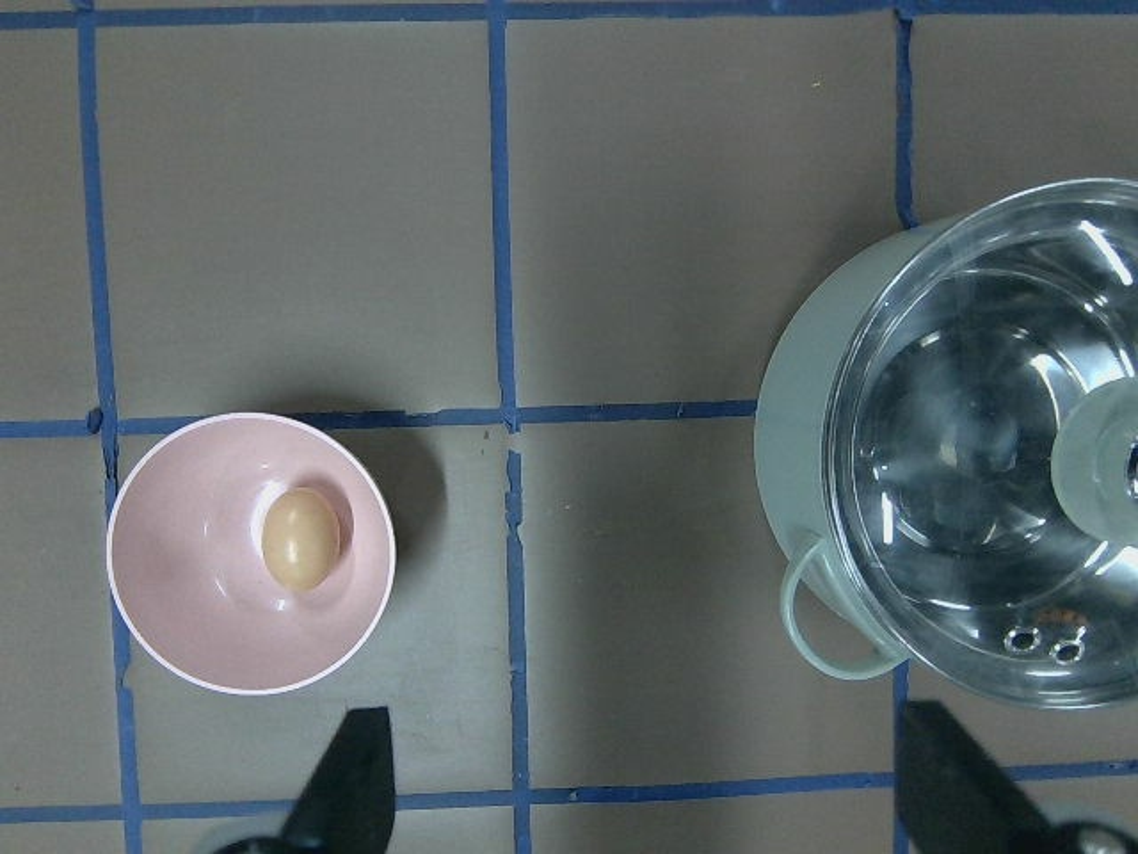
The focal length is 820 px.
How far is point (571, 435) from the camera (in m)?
0.50
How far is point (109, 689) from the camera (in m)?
0.50
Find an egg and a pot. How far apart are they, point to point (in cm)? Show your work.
Egg: at (303, 525), depth: about 46.3 cm
Pot: at (946, 422), depth: about 46.7 cm
Offset in the image plane: about 36.9 cm
Depth offset = 46.7 - 46.3 = 0.4 cm
Total distance = sqrt(offset in the image plane^2 + depth offset^2) = sqrt(36.9^2 + 0.4^2) = 36.9 cm
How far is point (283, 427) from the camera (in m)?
0.45
